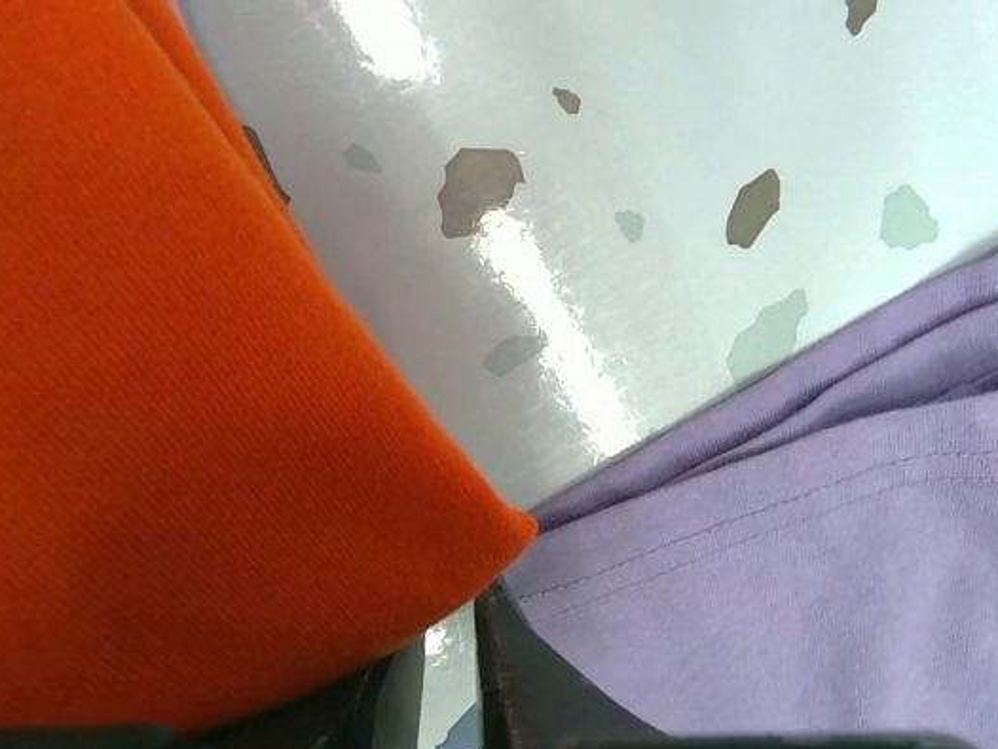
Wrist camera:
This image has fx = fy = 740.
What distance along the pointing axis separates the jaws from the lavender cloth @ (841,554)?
1.2cm
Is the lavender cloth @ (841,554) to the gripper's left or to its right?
right
